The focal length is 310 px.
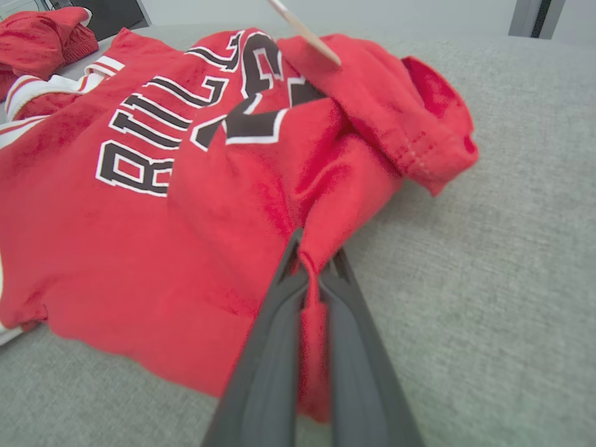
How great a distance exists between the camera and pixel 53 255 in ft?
0.487

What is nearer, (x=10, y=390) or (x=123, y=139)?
(x=10, y=390)

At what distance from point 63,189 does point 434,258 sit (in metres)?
0.190

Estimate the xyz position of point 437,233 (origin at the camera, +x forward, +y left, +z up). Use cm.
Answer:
(12.0, -5.6, -0.4)

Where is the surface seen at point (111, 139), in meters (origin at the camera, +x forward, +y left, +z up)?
(0.178, 0.106, 0.048)

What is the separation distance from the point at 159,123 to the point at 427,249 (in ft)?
0.545

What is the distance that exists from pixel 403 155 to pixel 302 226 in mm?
40

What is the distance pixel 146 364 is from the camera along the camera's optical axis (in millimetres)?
114

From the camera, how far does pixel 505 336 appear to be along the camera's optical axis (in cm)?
9.3

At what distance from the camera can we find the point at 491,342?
92 mm

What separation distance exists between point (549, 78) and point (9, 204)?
1.100 ft

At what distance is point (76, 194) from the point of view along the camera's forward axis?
166mm

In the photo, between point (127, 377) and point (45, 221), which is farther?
point (45, 221)

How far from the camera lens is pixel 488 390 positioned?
0.086 m

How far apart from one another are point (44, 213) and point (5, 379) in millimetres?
80

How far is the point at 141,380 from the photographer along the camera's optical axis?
0.114 meters

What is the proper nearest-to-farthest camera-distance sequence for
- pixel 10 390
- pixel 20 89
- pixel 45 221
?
pixel 10 390 < pixel 45 221 < pixel 20 89

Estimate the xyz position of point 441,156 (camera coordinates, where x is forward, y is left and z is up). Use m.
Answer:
(0.093, -0.045, 0.021)

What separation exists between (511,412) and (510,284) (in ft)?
0.134

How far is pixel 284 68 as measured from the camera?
5.48 inches

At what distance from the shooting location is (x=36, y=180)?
0.183 meters

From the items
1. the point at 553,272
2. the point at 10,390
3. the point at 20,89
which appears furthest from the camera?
the point at 20,89

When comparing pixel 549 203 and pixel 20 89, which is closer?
pixel 549 203
